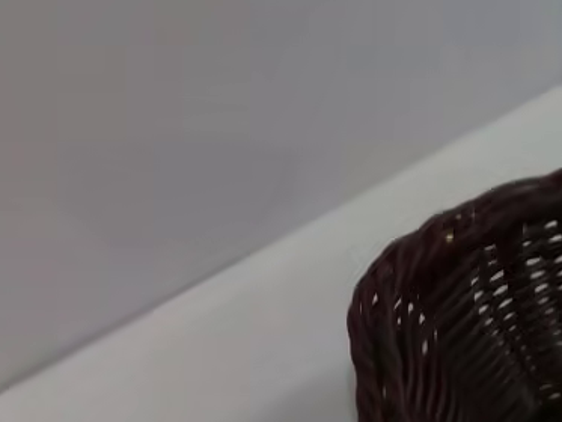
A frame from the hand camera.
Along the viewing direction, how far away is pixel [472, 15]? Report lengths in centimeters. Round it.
42

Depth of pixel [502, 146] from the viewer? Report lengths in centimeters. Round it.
46

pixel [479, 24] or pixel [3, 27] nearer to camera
pixel [3, 27]

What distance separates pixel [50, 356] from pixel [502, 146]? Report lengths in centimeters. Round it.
24

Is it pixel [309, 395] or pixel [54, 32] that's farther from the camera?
pixel [309, 395]

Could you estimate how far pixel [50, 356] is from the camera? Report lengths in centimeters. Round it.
43

